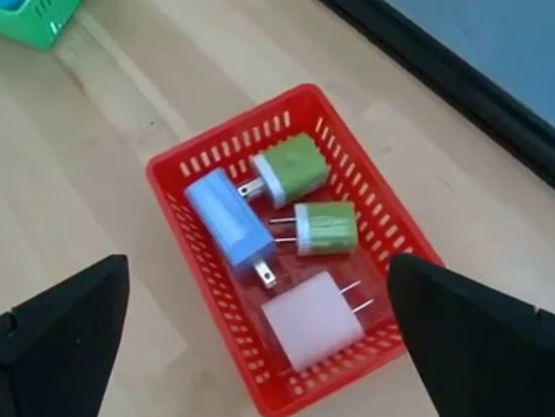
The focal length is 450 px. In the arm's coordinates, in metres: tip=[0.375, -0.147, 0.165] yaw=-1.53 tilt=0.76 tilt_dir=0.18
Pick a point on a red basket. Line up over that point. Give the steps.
Red basket: pixel (284, 391)
Going straight down, the gripper lands at: (280, 335)
Offset right in the picture ≈ 0.001 m
Offset up in the picture ≈ -0.028 m
Picture right, in the arm's axes = (cos(yaw), sin(yaw)) = (cos(-1.53), sin(-1.53)) = (0.041, -0.999)
Picture up, in the arm's axes = (-sin(yaw), cos(yaw)) = (0.999, 0.041)
Move = offset right × picture right + offset up × picture up = 0.001 × (0.041, -0.999) + (-0.028) × (0.999, 0.041) = (-0.028, -0.002) m
Goal = tip + move = (0.375, -0.147) + (-0.028, -0.002) = (0.347, -0.149) m
Distance to move = √((-0.028)² + (-0.002)²) = 0.028 m
Lined up already (within 0.02 m)? 0.028 ≥ 0.02, so no
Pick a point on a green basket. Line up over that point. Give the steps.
Green basket: pixel (32, 25)
Going straight down, the gripper lands at: (280, 335)
Offset right in the picture ≈ -0.176 m
Offset up in the picture ≈ 0.228 m
Picture right, in the arm's axes = (cos(yaw), sin(yaw)) = (cos(-1.53), sin(-1.53)) = (0.041, -0.999)
Picture up, in the arm's axes = (-sin(yaw), cos(yaw)) = (0.999, 0.041)
Move = offset right × picture right + offset up × picture up = -0.176 × (0.041, -0.999) + 0.228 × (0.999, 0.041) = (0.221, 0.185) m
Goal = tip + move = (0.375, -0.147) + (0.221, 0.185) = (0.596, 0.038) m
Distance to move = √(0.221² + 0.185²) = 0.288 m
Lined up already (within 0.02 m)? 0.288 ≥ 0.02, so no
